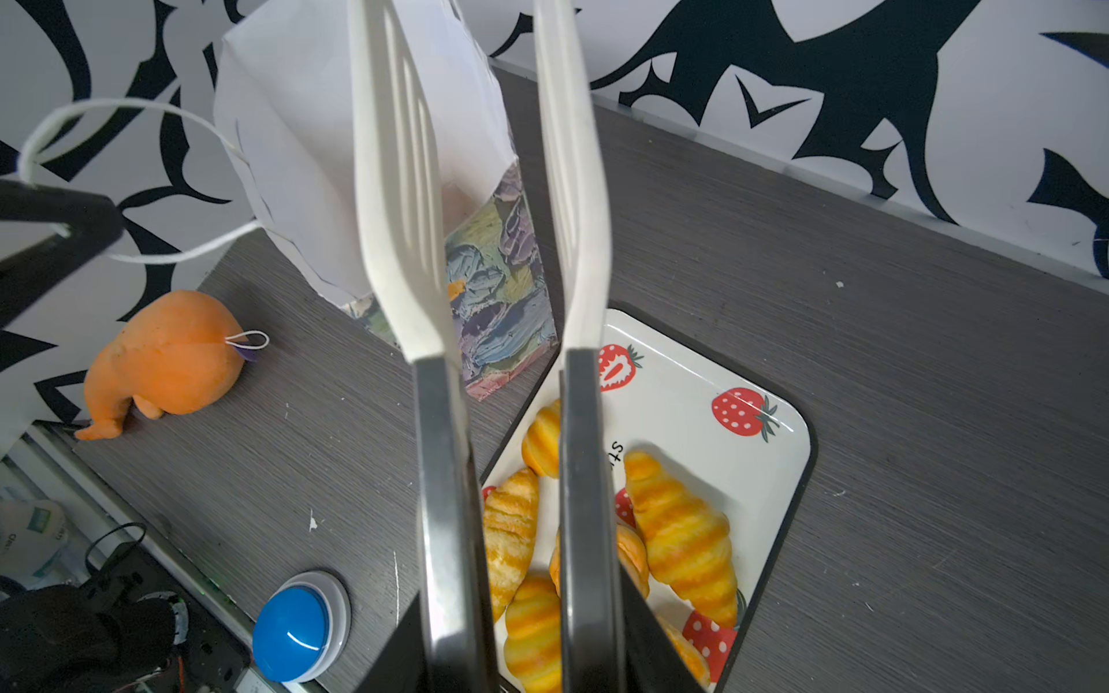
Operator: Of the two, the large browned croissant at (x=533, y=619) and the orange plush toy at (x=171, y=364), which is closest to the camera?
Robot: the large browned croissant
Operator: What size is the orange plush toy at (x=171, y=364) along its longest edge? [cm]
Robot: 19.6 centimetres
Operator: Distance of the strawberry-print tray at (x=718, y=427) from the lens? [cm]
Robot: 39.9 centimetres
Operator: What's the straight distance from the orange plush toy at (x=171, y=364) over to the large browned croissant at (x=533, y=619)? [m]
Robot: 0.426 metres
